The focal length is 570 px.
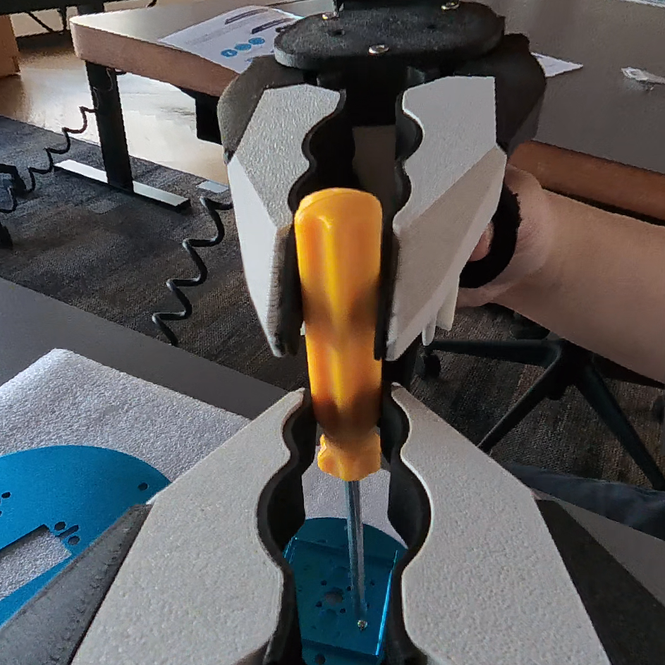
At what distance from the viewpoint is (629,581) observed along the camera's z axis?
73mm

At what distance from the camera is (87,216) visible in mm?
2056

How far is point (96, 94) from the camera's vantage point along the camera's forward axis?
80.59 inches

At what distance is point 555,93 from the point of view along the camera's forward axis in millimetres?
636

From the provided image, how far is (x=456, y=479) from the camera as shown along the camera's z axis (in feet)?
0.312

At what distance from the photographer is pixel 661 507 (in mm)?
418

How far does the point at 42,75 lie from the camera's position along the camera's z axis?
3.314 metres

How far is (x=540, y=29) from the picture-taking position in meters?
0.952

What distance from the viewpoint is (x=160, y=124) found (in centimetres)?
287.0
